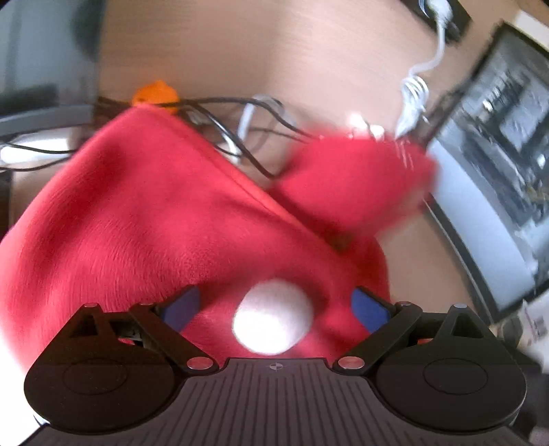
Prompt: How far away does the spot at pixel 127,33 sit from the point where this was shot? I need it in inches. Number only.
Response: 7.3

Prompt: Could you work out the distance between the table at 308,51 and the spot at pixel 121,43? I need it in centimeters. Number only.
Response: 23.7

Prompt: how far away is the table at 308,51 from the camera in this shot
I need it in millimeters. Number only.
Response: 288

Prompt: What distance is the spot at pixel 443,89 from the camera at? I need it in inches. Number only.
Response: 15.6

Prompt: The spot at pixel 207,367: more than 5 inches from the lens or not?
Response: no

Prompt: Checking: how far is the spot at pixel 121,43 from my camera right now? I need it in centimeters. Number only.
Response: 19.1

